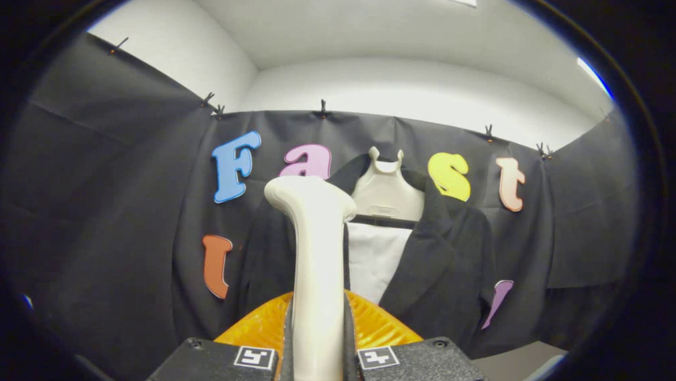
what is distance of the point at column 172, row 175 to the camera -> 0.697 m
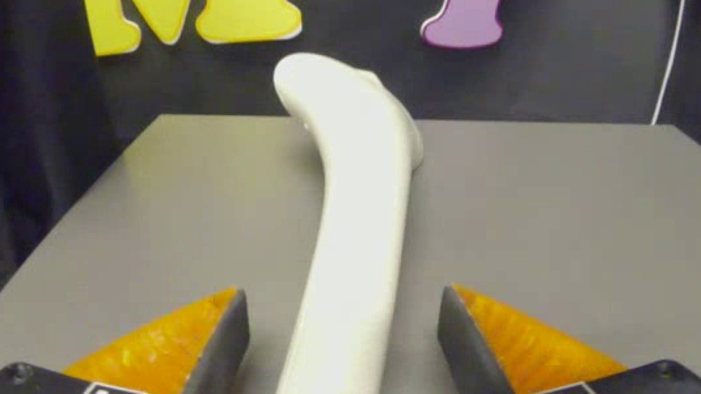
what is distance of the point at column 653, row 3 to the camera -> 0.495 m
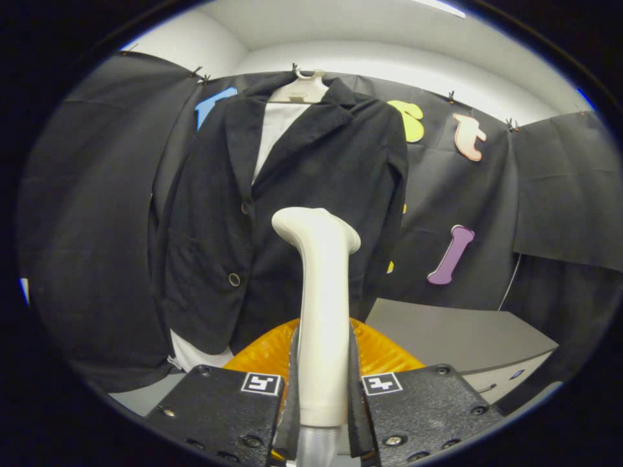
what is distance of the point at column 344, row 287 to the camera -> 0.129 m
